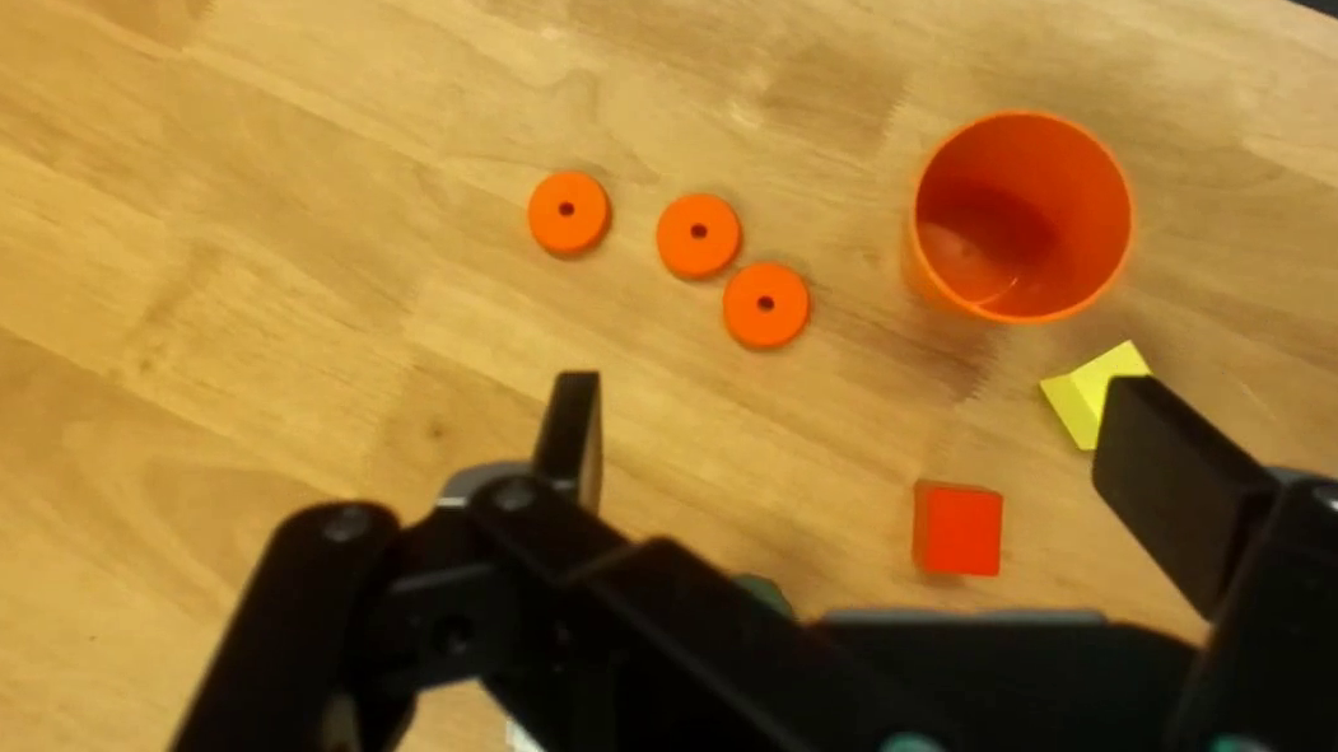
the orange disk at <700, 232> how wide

About 1.5 inches

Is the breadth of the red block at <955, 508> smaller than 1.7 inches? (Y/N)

Y

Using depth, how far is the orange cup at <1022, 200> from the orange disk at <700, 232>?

About 5.4 inches

